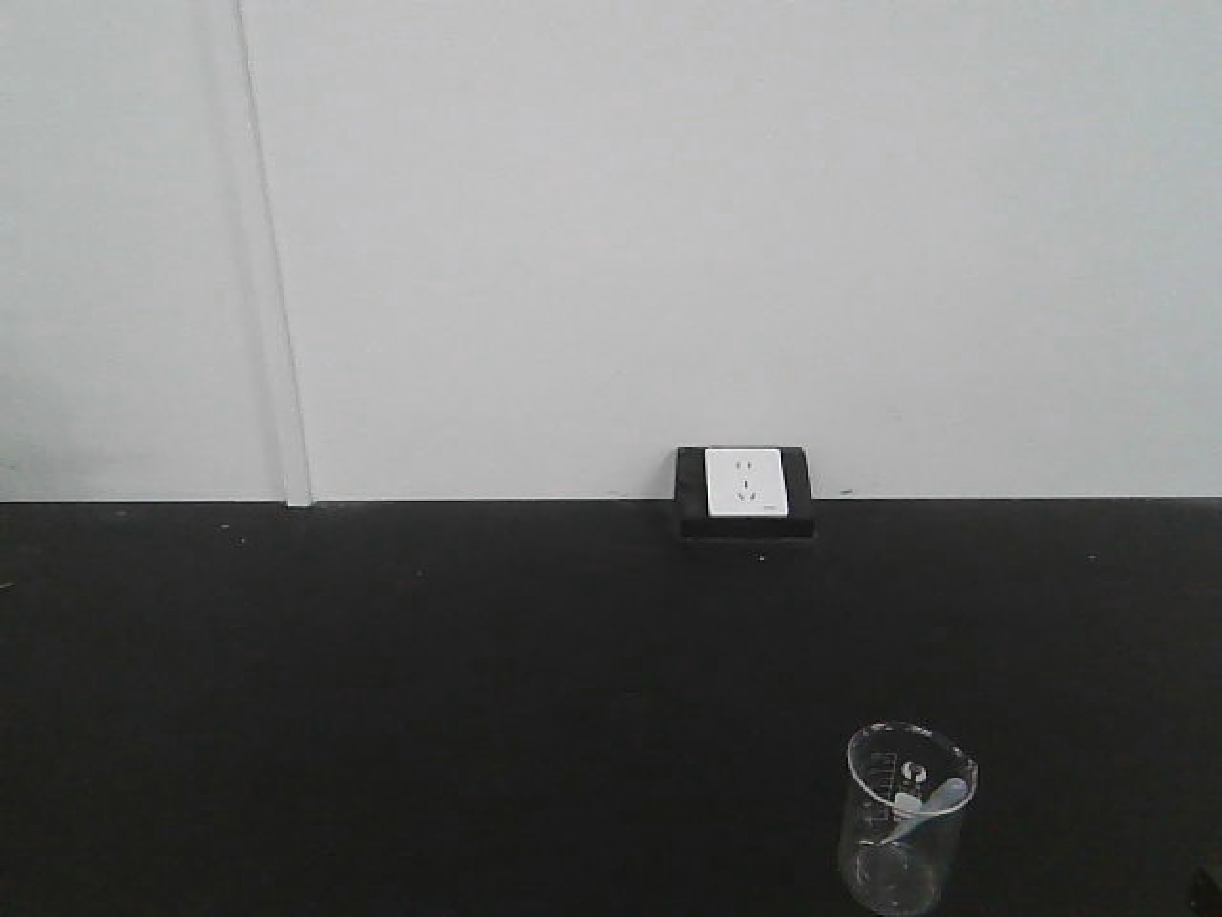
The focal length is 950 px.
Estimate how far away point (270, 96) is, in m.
0.92
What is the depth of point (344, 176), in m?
0.95
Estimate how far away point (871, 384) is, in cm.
104.7
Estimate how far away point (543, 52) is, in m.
0.90
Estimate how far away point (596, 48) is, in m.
0.90
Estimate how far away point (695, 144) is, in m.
0.94
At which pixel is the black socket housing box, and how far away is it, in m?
(720, 491), 1.027 m
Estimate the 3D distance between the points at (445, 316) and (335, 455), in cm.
21.5
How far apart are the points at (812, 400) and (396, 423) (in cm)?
46.4
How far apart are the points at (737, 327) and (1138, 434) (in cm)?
49.3
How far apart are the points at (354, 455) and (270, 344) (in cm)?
15.4
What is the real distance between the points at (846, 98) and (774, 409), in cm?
33.2
